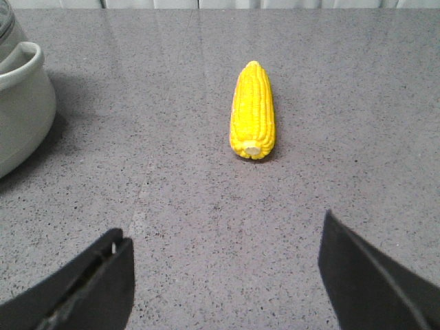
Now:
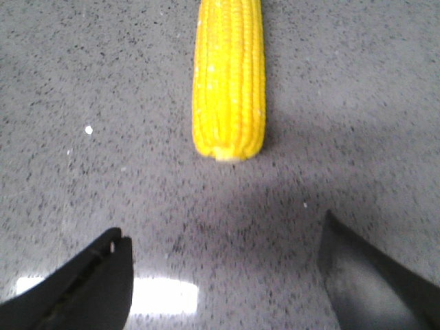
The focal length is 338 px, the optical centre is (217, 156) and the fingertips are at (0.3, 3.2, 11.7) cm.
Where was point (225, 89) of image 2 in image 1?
[250, 111]
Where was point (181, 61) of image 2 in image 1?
[222, 118]
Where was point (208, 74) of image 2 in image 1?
[240, 107]
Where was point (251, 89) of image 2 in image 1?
[265, 113]
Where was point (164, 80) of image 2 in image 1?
[212, 126]
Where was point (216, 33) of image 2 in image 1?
[245, 91]
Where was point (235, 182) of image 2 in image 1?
[257, 174]
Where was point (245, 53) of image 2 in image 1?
[261, 99]
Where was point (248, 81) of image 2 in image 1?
[263, 110]
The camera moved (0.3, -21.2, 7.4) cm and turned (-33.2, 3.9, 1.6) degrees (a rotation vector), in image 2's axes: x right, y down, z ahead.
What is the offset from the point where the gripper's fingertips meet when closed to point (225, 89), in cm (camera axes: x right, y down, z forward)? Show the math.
In image 1: (250, 111)
Lens distortion: small
Without the rotation = (250, 111) rotated by (33.2, -3.9, -1.6) degrees = (228, -136)
Shift in y = -136 - 89 = -225 px
Pixels from centre = -136 - 156 = -292 px
Depth = (focal length * move down - pixels from centre * move ahead) / shift = (338 * (-21.2) - (-292) * 7.4) / (-225) = (-7165.6 - (-2160.8)) / (-225) = -5004.8 / (-225) = 22.2 cm
Right of the camera = (x - centre x) * depth / focal length = (225 - 217) * 22.2 / 338 = 0.5 cm
Down from the camera = (y - centre y) * depth / focal length = (89 - 156) * 22.2 / 338 = -4.4 cm
Offset = (right, down, depth) - fingertips = (0.5, -4.4, 22.2) - (0.3, 3.2, 11.7) = (0.2, -7.6, 10.5) cm
Between the fingers? no
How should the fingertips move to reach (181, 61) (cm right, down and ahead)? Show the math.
In image 1: (222, 118)
Lens distortion: small
Without the rotation = (222, 118) rotated by (33.2, -3.9, -1.6) degrees = (192, -124)
Shift in y = -124 - 61 = -185 px
Pixels from centre = -124 - 156 = -280 px
Depth = (focal length * move down - pixels from centre * move ahead) / shift = (338 * (-21.2) - (-280) * 7.4) / (-185) = (-7165.6 - (-2072)) / (-185) = -5093.6 / (-185) = 27.5 cm
Right of the camera = (x - centre x) * depth / focal length = (181 - 217) * 27.5 / 338 = -2.9 cm
Down from the camera = (y - centre y) * depth / focal length = (61 - 156) * 27.5 / 338 = -7.7 cm
Offset = (right, down, depth) - fingertips = (-2.9, -7.7, 27.5) - (0.3, 3.2, 11.7) = (-3.2, -10.9, 15.8) cm
Between the fingers? no
